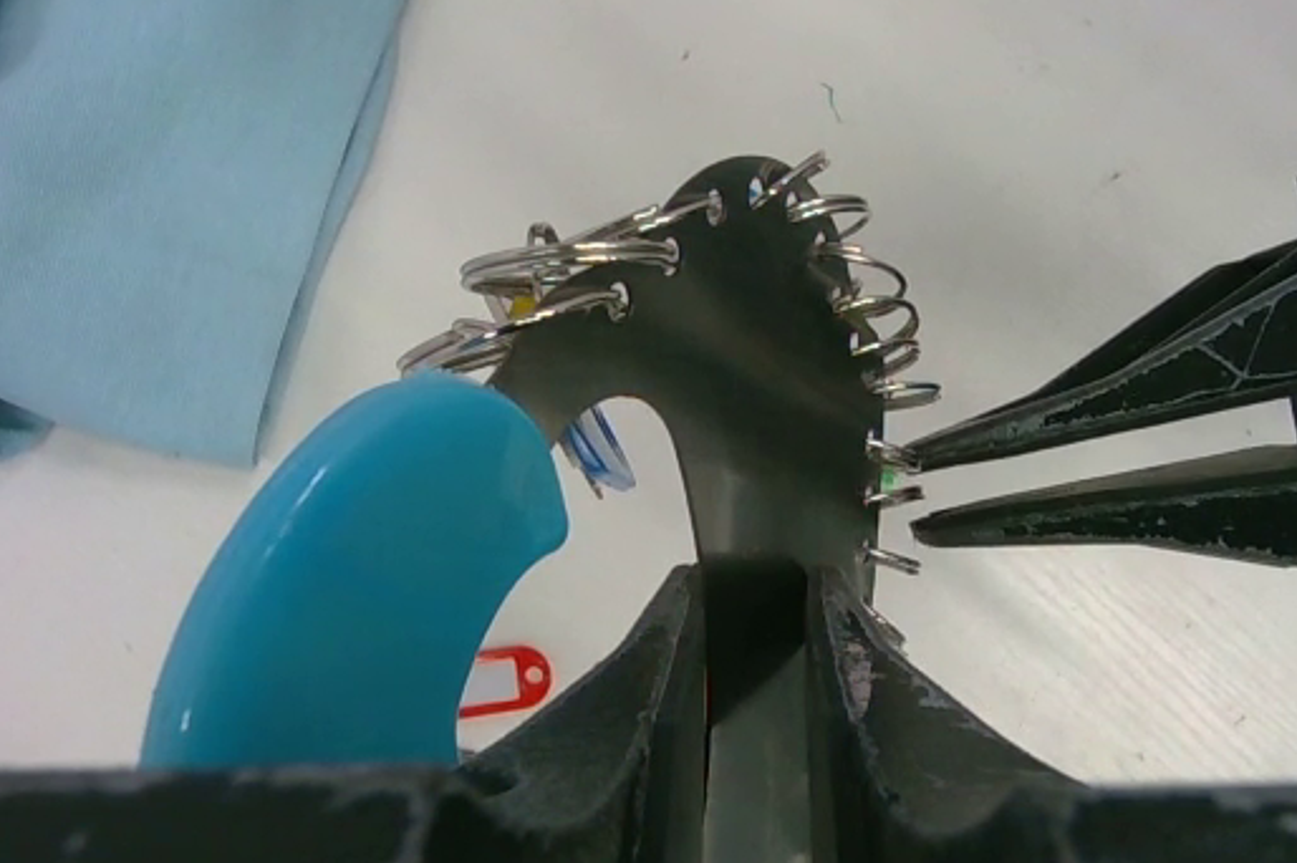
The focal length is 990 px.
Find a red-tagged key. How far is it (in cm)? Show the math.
Location: (513, 675)
Endpoints: (505, 647), (505, 710)
Apparent size = 710 - 647 = 63 px
Actual size ≈ 2.2 cm
Distance from the camera = focal length * actual size / apparent size = 990 * 2.2 / 63 = 34.6 cm
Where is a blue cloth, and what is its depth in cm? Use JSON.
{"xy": [170, 23], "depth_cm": 32.3}
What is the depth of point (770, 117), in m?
0.37
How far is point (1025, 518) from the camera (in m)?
0.16
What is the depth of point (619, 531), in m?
0.35
